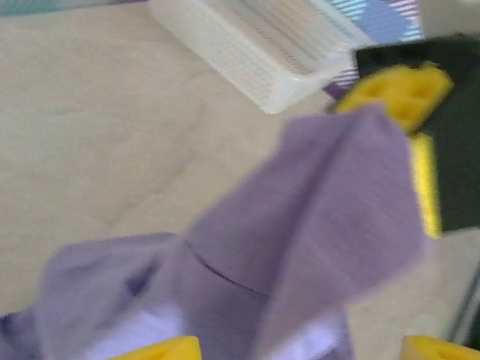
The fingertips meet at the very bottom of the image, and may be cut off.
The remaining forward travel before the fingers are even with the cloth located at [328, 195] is 2.9 cm.
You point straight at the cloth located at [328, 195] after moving 0.8 cm right and 3.0 cm up.
